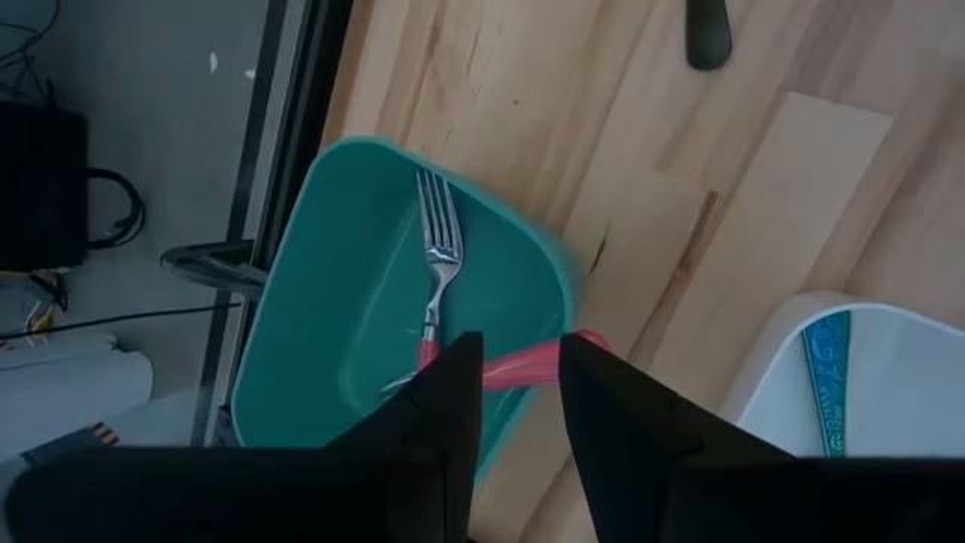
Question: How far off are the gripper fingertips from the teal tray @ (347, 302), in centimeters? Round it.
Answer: The gap is 22 centimeters.

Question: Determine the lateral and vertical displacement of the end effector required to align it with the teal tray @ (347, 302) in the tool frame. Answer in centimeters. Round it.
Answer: It's 10 centimeters to the left and 7 centimeters down in the gripper's frame.

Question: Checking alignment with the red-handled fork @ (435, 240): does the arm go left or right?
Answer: I'm going with left.

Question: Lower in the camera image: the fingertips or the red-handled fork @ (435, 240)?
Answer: The fingertips are lower in the camera image.

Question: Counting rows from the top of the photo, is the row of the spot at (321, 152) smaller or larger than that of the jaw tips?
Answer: The row number is smaller for the spot at (321, 152).

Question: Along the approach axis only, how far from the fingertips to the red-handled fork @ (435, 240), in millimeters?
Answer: Around 186 millimeters to go.

